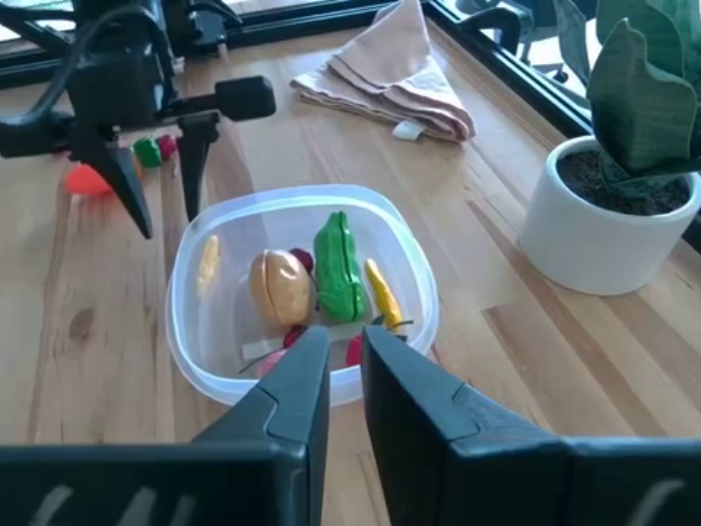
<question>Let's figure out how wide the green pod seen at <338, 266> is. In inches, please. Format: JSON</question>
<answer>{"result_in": 1.4}</answer>
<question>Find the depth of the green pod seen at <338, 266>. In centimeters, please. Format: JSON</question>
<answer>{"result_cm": 37.1}</answer>
